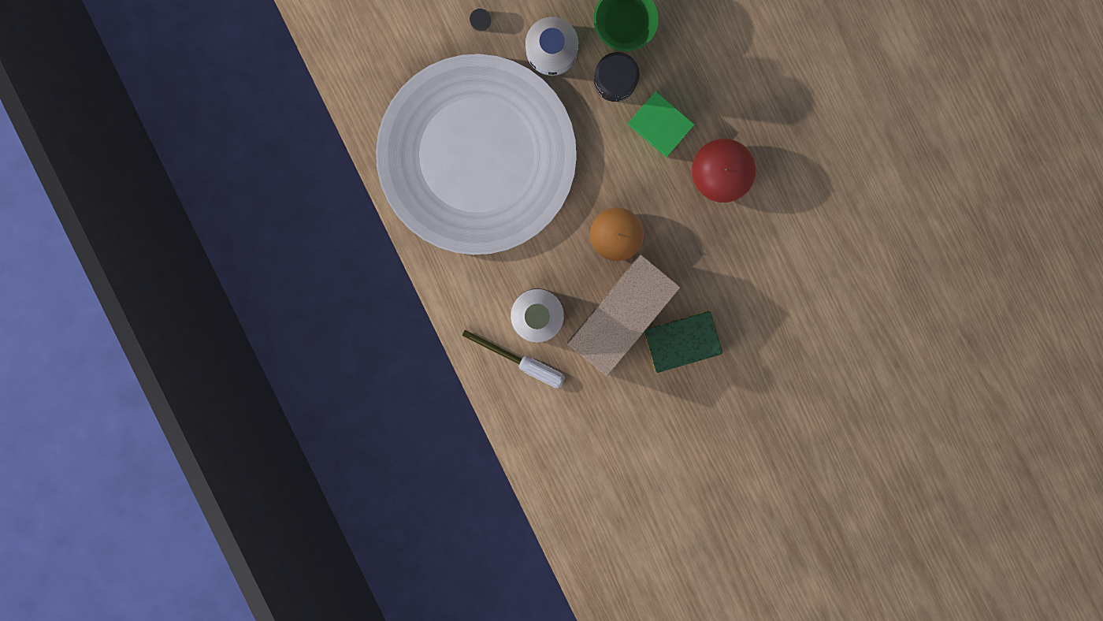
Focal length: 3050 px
The distance from the plate @ [476, 154] to the spot at [610, 38] is 0.22 metres.
In this image, the depth of the bottle @ [537, 315] is roughly 3.61 metres.
The camera is separated from the can @ [616, 76] by 3.64 metres.
The scene depth at the box @ [623, 315] is 3.70 metres.
Looking through the camera, the plate @ [476, 154] is about 3.78 metres away.
The can @ [616, 76] and the bottle @ [537, 315] are 0.30 metres apart.
